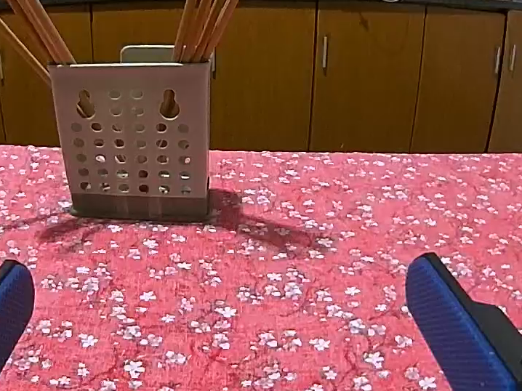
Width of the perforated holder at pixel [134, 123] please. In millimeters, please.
About 130 millimeters across.

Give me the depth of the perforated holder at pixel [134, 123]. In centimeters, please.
The depth is 36.7 centimeters.

